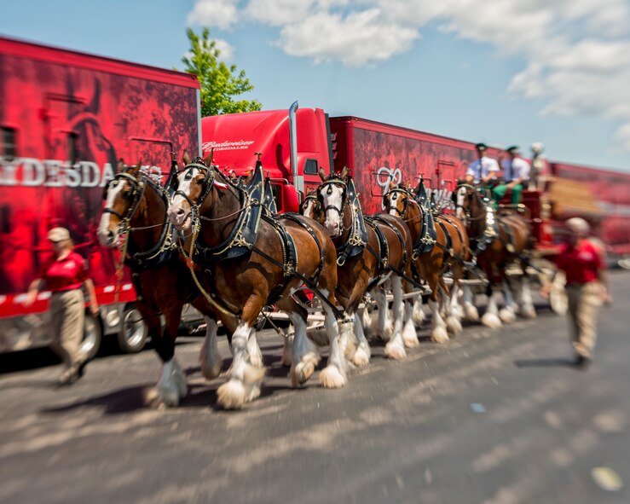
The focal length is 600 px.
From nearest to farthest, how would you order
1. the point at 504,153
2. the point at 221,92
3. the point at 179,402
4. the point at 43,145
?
the point at 179,402 < the point at 43,145 < the point at 504,153 < the point at 221,92

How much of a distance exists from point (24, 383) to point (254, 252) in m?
3.78

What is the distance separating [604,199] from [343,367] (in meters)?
18.4

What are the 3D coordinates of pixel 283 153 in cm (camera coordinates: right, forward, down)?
(-58, 1105, -181)

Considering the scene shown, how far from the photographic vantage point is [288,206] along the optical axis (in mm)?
10578

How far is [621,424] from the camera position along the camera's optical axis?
5.34m

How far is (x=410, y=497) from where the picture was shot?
3881 mm

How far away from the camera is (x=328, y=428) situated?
5.32 meters

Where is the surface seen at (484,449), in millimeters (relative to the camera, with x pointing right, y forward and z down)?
(1342, 4730, 1564)

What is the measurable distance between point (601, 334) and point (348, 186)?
479cm

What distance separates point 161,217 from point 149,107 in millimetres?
3352

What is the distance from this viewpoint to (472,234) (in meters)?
11.8

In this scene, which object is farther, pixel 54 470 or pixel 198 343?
pixel 198 343

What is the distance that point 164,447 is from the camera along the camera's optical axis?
4.91 meters

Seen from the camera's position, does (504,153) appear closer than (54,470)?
No

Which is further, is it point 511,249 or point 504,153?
point 504,153

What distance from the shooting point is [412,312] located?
9750mm

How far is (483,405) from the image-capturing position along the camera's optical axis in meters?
5.96

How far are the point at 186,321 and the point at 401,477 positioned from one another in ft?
17.8

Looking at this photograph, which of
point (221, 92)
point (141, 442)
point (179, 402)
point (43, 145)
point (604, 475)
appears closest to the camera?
point (604, 475)

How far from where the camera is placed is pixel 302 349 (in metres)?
6.93

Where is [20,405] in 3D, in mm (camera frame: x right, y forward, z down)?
(-3165, 6438, 1651)

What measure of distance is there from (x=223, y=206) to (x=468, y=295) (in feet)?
23.2
